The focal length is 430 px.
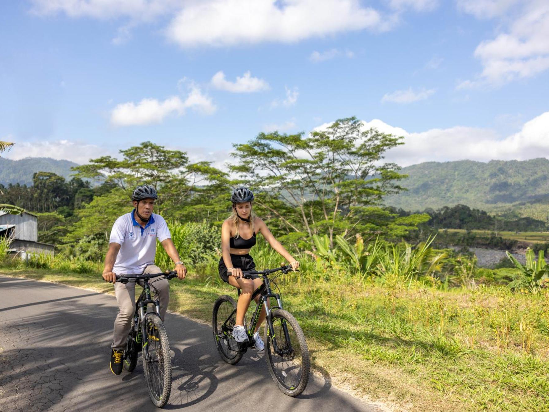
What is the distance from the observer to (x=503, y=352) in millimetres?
4932

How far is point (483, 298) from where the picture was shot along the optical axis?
7618 millimetres

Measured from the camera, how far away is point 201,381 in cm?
420

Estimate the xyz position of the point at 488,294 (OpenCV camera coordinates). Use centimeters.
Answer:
(367, 153, 739)

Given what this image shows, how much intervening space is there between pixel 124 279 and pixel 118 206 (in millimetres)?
33180

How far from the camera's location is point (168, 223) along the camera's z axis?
1423 centimetres

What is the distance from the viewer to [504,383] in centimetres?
396

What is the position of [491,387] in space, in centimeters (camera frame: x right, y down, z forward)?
(195, 163, 388)

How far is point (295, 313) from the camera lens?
22.9ft

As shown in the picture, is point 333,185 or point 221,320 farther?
point 333,185

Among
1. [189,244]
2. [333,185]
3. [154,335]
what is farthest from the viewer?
[333,185]

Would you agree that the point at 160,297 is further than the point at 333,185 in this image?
No

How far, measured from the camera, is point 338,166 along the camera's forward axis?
2947cm

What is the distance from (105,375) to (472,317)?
5.05 m

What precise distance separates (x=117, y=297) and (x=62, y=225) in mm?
60276

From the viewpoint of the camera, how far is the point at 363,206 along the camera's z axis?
28807mm

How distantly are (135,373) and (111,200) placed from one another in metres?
33.6

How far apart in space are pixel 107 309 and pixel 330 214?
2328 cm

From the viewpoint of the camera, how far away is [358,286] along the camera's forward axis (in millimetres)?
8772

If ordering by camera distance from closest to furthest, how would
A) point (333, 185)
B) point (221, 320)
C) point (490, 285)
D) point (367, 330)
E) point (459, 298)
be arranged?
point (221, 320) < point (367, 330) < point (459, 298) < point (490, 285) < point (333, 185)

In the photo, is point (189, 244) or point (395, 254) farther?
point (189, 244)

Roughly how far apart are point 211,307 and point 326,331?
2.55m

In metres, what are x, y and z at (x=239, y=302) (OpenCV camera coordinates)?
(-0.34, 0.96, 4.22)
